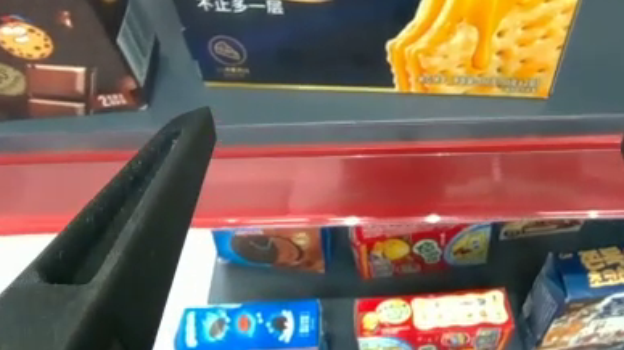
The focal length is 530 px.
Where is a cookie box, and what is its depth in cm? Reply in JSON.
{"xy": [399, 249], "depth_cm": 55.8}
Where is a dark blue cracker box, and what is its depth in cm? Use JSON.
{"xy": [250, 341], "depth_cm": 47.4}
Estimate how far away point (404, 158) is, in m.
0.223
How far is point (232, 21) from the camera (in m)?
0.213
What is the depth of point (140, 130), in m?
0.227
